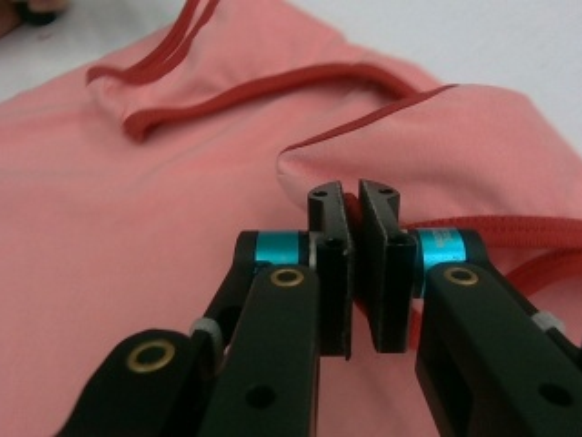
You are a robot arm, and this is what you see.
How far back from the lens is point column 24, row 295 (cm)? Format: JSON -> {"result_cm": 17}
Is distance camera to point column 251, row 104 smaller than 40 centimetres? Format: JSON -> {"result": true}
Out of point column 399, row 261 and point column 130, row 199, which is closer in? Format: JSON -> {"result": "point column 399, row 261"}
